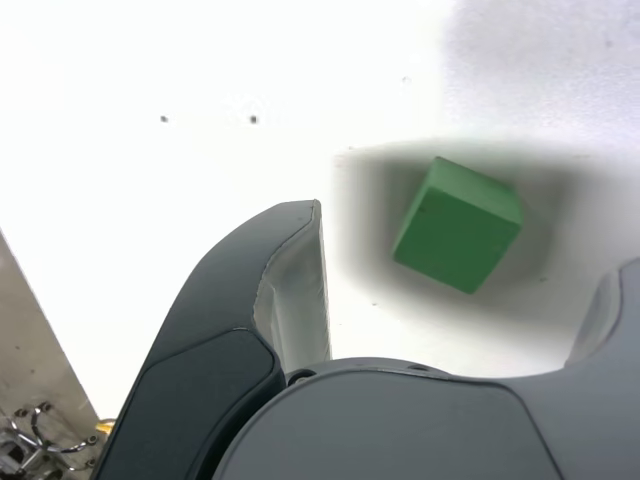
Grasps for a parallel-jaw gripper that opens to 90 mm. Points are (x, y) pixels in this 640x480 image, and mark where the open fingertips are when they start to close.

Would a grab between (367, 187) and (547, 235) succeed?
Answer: Yes

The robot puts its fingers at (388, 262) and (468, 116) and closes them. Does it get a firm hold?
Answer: Yes

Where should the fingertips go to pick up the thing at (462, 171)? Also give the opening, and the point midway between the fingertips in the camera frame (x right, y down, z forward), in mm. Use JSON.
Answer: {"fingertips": [[394, 184], [516, 240]], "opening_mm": 61, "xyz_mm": [64, -13, 181]}

